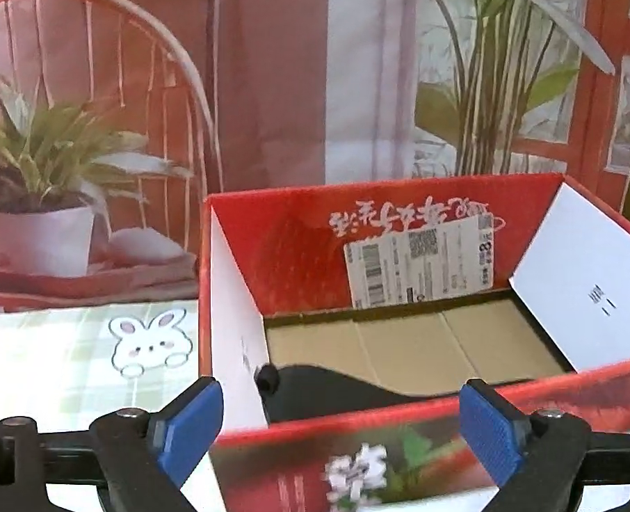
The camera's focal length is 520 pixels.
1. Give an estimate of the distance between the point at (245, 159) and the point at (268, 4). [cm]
15.7 cm
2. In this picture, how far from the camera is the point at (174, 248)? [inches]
22.3 in
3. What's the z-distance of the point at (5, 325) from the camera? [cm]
44.7 cm
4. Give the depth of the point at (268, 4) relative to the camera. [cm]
44.5 cm
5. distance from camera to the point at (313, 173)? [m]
0.537 m
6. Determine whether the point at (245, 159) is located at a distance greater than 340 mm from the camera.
yes
